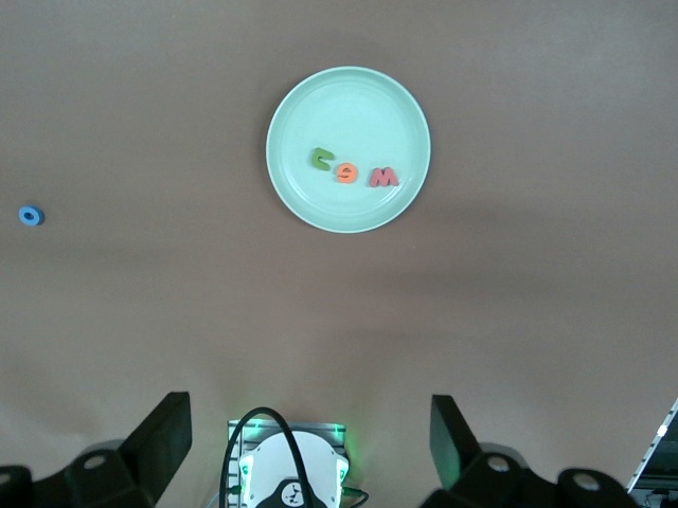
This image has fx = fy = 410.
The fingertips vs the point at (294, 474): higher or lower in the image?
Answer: higher
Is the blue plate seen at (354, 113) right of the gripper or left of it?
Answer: right
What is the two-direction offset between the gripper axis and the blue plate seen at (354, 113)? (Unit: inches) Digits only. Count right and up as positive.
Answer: [1.2, 7.5]
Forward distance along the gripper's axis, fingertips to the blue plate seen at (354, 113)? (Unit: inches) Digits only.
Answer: 14.0
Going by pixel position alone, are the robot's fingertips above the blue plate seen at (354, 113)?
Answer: no
